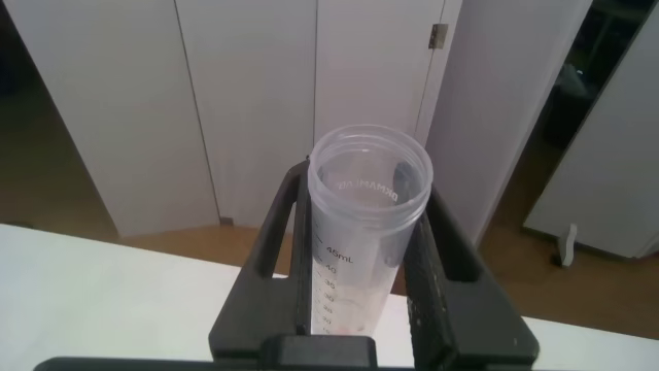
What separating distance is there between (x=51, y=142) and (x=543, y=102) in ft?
7.761

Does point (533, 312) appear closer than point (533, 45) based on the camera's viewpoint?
No

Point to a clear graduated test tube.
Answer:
(367, 223)

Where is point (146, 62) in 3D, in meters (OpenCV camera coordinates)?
(-0.538, -0.379, 0.990)

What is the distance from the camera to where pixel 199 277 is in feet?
1.237

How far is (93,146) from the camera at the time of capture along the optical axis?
110.6 centimetres

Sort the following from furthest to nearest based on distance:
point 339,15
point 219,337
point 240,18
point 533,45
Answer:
point 240,18
point 339,15
point 533,45
point 219,337

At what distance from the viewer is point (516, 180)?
1.698 meters

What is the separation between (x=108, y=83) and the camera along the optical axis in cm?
100.3

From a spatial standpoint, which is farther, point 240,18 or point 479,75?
point 240,18

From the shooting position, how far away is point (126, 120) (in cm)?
108.0

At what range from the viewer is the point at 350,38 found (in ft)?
2.644

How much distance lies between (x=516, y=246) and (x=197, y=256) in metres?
1.293

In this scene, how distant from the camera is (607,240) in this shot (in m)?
1.283

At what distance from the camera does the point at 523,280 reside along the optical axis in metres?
1.249

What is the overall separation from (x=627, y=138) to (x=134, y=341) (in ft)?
4.613

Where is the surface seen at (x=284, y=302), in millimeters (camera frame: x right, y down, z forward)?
(-9, 24, 72)

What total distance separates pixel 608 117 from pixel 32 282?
1430 millimetres
